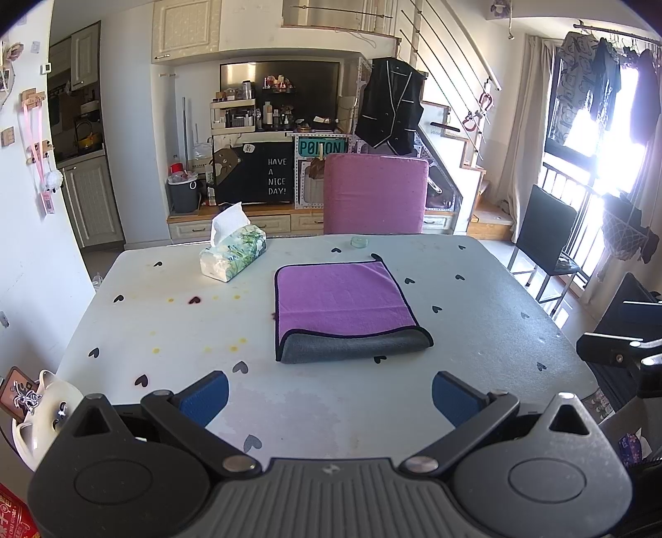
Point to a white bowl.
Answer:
(45, 409)

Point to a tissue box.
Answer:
[232,252]

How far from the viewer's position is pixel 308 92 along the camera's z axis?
81.69 inches

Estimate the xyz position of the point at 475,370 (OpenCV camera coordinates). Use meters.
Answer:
(0.286, 0.135, 0.546)

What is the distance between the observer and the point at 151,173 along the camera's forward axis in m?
1.861

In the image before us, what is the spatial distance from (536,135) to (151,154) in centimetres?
335.4

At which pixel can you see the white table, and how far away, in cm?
(165, 331), 57.7 cm

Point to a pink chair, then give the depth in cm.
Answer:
[374, 194], 204.7 cm

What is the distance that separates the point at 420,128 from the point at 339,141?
63.1 centimetres

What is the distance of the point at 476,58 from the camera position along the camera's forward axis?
1634mm

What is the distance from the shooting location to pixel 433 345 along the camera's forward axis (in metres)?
0.589

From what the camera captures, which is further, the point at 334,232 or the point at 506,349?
the point at 334,232

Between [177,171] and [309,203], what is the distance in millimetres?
1100

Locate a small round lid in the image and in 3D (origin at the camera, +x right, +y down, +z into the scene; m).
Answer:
[358,241], at (0.084, -0.174, 0.898)

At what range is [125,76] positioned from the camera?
4.348 ft

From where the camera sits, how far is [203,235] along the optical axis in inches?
89.45

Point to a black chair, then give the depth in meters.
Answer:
(546,248), 1.578 meters

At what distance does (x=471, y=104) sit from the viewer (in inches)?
73.99

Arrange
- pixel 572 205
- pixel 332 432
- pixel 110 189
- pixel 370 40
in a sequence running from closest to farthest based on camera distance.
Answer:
1. pixel 332 432
2. pixel 370 40
3. pixel 110 189
4. pixel 572 205

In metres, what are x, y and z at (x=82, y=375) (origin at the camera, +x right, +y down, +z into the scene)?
(-0.494, 0.149, 0.455)

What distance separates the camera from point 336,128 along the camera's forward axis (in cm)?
219.4

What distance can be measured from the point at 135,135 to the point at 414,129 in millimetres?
2024
